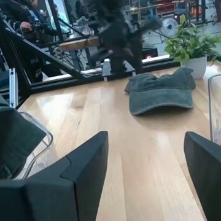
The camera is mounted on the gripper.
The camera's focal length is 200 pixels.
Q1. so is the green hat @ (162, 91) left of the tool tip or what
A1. No

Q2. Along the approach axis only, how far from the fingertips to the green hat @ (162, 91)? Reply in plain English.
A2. The along-axis distance from the fingertips to the green hat @ (162, 91) works out to 37.1 cm.

